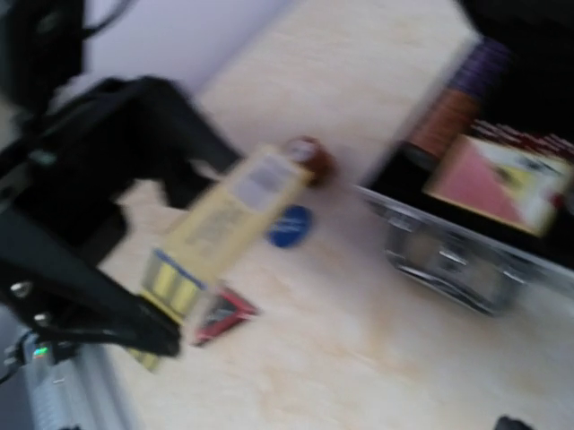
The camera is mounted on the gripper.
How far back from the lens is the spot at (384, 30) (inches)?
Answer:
22.5 inches.
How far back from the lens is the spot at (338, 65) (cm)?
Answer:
57.6 centimetres.
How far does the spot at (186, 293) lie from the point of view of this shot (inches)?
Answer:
5.3 inches.
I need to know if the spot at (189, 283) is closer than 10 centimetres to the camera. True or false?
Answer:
False.
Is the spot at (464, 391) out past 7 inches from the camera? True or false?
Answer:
True.
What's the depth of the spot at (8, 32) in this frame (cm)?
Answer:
11.8 centimetres.
